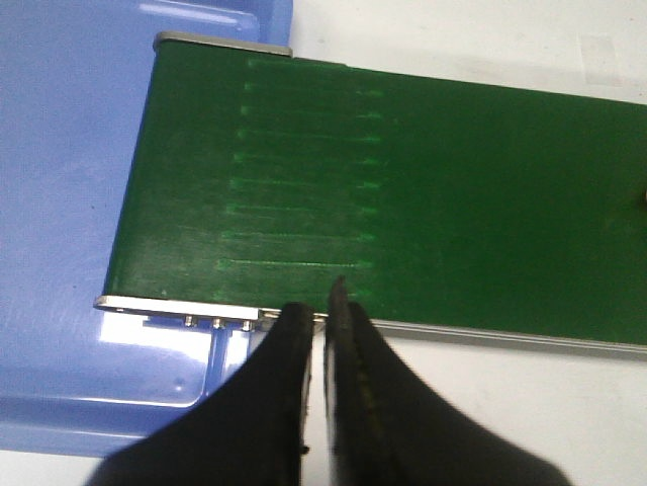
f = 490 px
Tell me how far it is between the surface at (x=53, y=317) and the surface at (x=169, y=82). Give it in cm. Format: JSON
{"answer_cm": 15.4}
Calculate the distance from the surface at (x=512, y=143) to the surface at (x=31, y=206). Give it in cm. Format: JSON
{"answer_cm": 29.7}
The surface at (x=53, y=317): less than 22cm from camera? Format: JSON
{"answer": false}
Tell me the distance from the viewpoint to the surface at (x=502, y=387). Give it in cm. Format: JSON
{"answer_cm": 31.9}
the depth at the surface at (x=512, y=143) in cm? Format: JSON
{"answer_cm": 29.3}
